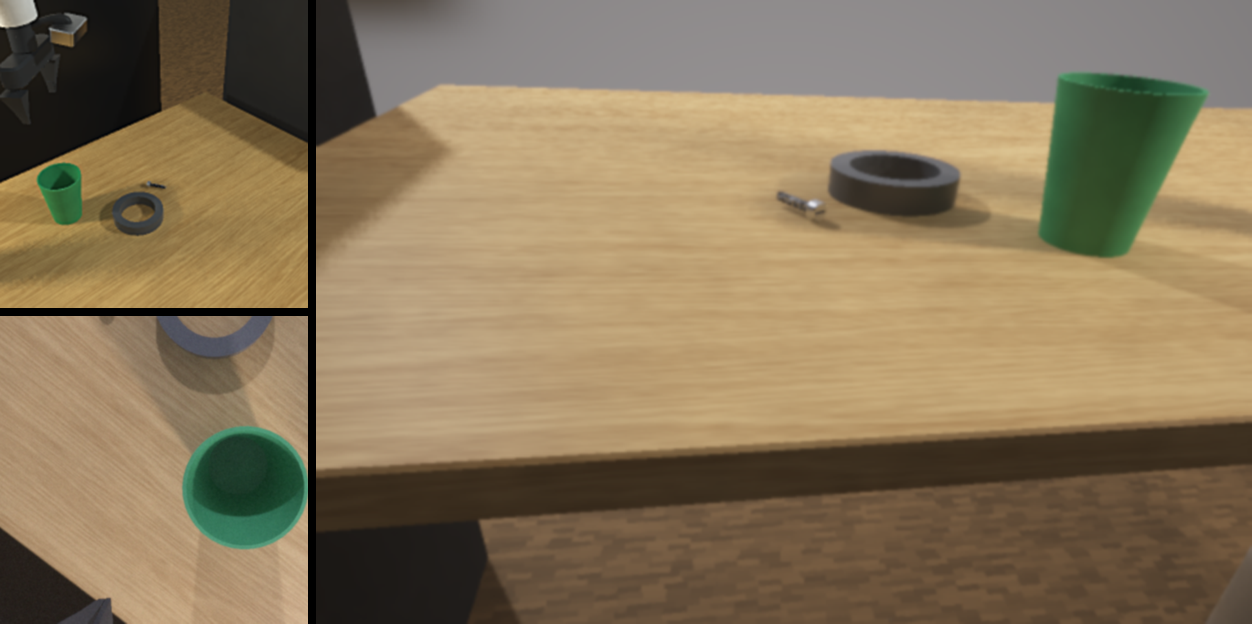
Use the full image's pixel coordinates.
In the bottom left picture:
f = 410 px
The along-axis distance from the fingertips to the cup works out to 0.267 m.
